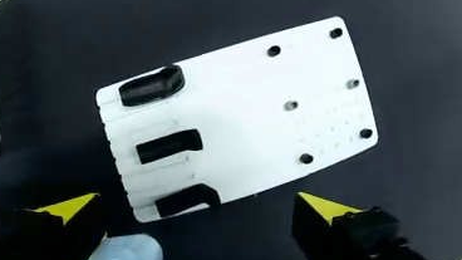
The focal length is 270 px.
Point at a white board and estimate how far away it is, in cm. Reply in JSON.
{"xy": [263, 111], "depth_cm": 27.3}
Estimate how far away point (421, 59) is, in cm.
27.8
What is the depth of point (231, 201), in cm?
27.7
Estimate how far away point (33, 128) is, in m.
0.28
